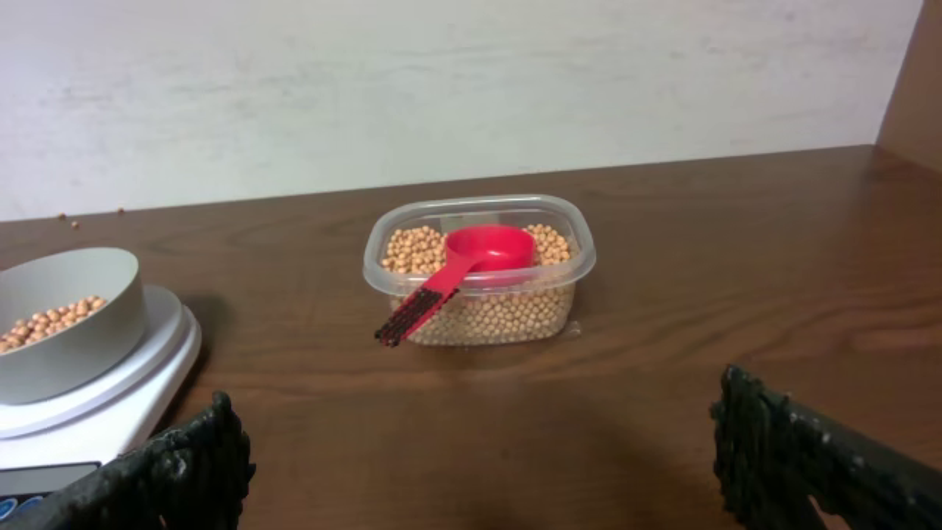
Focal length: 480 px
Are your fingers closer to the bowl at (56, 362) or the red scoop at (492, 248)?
the red scoop

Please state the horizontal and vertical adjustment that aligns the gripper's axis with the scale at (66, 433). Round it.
0.24 m to the left, then 0.14 m down

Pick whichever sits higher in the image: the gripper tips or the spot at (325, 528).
the gripper tips

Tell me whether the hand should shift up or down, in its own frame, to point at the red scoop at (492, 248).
down

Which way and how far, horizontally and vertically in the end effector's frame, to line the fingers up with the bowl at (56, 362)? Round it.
0.24 m to the left, then 0.09 m down

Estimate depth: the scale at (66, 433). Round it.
around 0.28 m

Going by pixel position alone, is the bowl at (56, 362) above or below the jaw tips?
above

